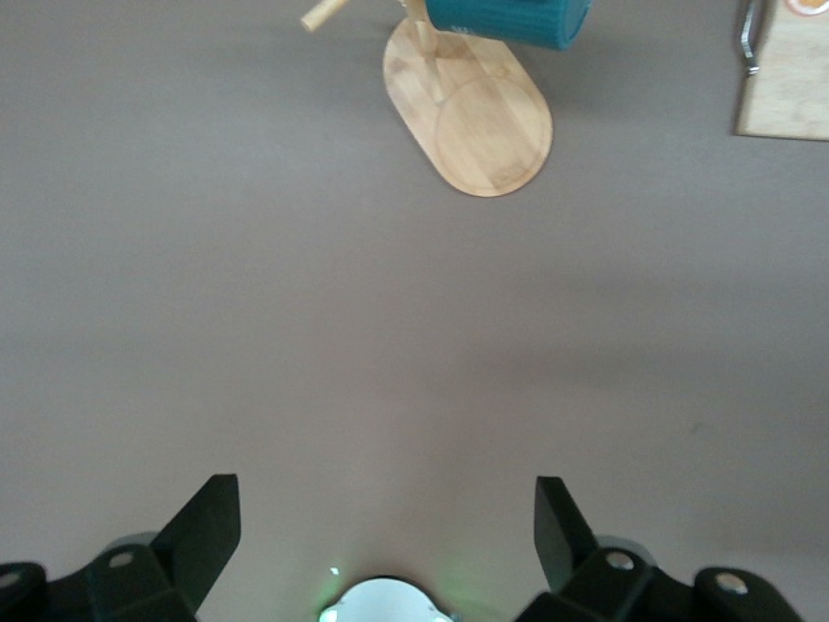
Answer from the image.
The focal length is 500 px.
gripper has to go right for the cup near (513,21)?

Yes.

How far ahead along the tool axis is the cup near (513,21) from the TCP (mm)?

191 millimetres.

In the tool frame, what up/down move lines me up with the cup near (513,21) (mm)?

Up by 244 millimetres.

